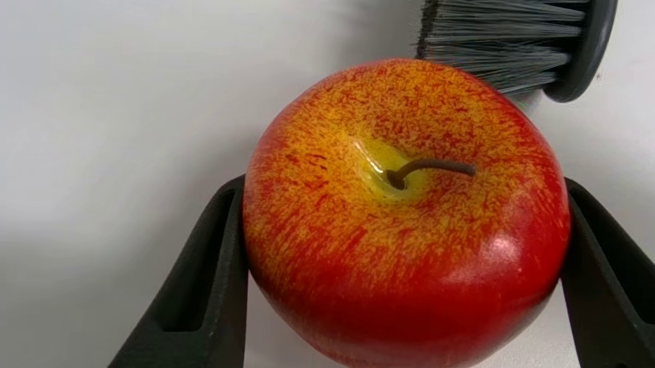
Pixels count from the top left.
1. Given the spot at pixel x=190, y=4 and the spot at pixel x=491, y=110, return the one farther from the camera.
[A] the spot at pixel x=190, y=4
[B] the spot at pixel x=491, y=110
[A] the spot at pixel x=190, y=4
2. What's the depth of the spot at pixel x=606, y=32 in this frame?
[A] 23.7 cm
[B] 9.3 cm
[C] 37.8 cm
[D] 14.9 cm
[D] 14.9 cm
3. Depth-wise, how much farther is the spot at pixel x=597, y=97 than the spot at pixel x=356, y=290?
[A] 6.9 cm
[B] 11.7 cm
[B] 11.7 cm
4. At what distance from the camera does the spot at pixel x=82, y=121 appear?
[A] 12.5 cm
[B] 18.5 cm
[B] 18.5 cm
5. Checking: how far is the spot at pixel x=151, y=12 from the spot at pixel x=606, y=32?
[A] 40.0 cm
[B] 18.4 cm
[B] 18.4 cm
6. Distance of the spot at pixel x=151, y=12 from the lens?
[A] 34.6 cm
[B] 20.8 cm
[C] 12.6 cm
[B] 20.8 cm
